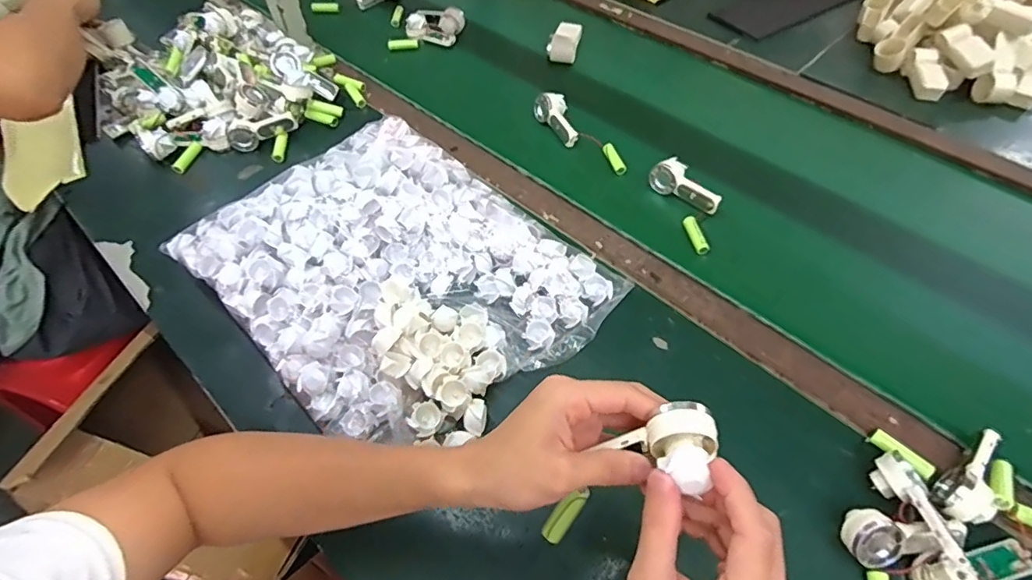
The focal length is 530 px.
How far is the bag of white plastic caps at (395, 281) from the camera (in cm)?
56.0
